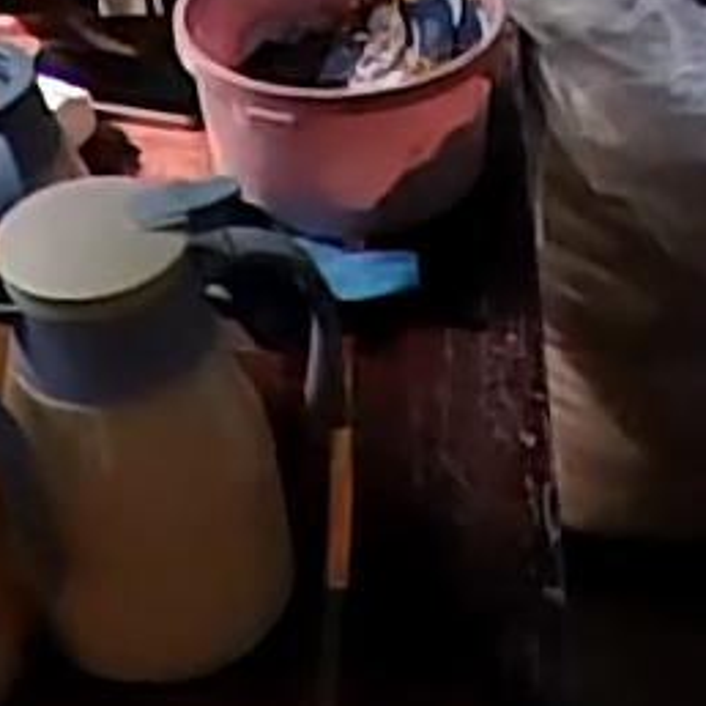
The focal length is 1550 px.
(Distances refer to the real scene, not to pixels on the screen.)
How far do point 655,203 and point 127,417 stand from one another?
24.76 inches

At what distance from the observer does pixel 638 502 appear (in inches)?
59.54

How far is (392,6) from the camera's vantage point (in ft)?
3.824

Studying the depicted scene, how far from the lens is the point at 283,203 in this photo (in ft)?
3.619

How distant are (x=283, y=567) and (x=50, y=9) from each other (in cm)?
79.2

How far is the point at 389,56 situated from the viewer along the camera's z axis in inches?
44.93

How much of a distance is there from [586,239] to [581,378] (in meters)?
0.178

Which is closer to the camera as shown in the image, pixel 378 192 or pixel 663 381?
pixel 378 192

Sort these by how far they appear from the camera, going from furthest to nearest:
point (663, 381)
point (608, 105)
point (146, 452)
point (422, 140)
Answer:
point (663, 381) → point (608, 105) → point (422, 140) → point (146, 452)

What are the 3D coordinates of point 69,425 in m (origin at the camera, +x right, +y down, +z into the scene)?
(-0.132, 0.034, 0.737)

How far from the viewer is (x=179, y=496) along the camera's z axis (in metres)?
0.772

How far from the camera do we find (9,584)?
29.74 inches

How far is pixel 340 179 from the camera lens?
106.6 cm

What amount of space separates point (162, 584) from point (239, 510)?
53 mm

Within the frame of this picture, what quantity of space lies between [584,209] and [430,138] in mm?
275

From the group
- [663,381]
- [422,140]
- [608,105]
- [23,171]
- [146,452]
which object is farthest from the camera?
[663,381]

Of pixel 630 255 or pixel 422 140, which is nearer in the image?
pixel 422 140

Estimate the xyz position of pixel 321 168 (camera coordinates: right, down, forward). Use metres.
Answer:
(-0.021, -0.125, 1.061)

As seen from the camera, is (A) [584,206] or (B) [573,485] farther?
(B) [573,485]

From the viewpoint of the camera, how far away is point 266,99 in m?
1.030

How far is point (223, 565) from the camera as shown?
2.602 ft

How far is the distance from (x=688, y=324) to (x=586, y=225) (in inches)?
5.55

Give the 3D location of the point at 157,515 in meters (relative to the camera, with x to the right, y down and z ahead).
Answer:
(-0.096, 0.080, 0.770)
